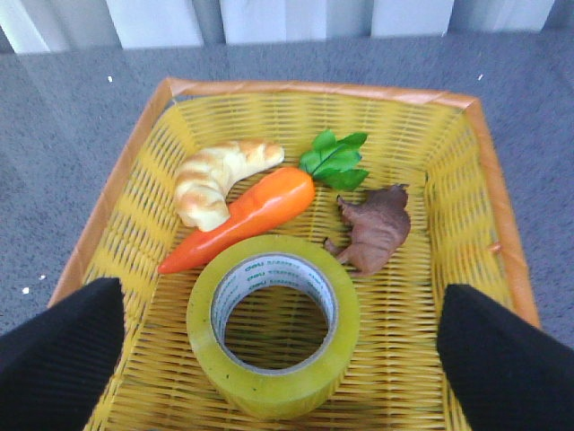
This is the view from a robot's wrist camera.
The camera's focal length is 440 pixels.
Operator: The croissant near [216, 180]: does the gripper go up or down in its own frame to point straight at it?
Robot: For pointing at the croissant near [216, 180], the required vertical shift in the tool frame is down.
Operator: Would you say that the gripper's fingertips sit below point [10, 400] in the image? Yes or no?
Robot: No.
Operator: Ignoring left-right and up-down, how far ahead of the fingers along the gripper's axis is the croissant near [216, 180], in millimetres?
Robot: Approx. 238 mm.
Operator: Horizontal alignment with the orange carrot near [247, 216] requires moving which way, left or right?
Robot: Left, no doubt.
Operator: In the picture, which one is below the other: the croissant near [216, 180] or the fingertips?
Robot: The fingertips appear below the croissant near [216, 180] in the picture.
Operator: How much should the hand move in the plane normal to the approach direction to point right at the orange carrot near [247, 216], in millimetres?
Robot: You'd move 34 mm to the left and 60 mm down.
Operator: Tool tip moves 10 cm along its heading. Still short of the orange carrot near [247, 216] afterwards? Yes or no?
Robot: Yes.
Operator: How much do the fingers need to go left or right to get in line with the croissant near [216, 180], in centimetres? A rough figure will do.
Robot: Looks like 6 cm to the left.
